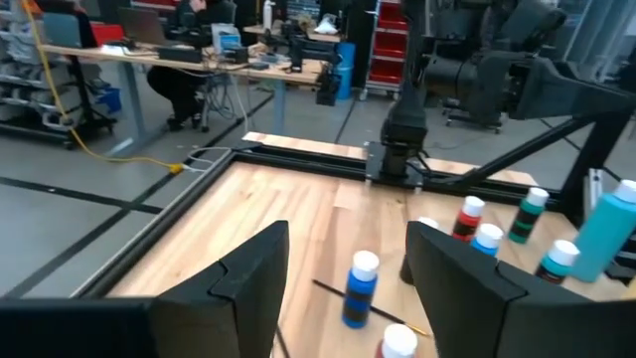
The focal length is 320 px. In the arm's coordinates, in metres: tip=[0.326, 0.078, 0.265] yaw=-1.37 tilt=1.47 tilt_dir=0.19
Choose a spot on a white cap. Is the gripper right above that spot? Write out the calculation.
White cap: pixel (400, 338)
Spot straight below the gripper: below the image
Gap right in the image ~ 0.072 m
Gap up in the image ~ 0.098 m
Image right, in the arm's axes = (cos(yaw), sin(yaw)) = (cos(-1.37), sin(-1.37)) = (0.199, -0.980)
Image up, in the arm's axes = (-sin(yaw), cos(yaw)) = (0.980, 0.199)
Move = gap right * image right + gap up * image up = 0.072 * (0.199, -0.980) + 0.098 * (0.980, 0.199) = (0.110, -0.051) m
New position = tip + move = (0.326, 0.078) + (0.110, -0.051) = (0.436, 0.027) m
Distance to move = sqrt(0.110**2 + (-0.051)**2) = 0.121 m
Lined up (within 0.02 m)? 0.121 >= 0.02, so no
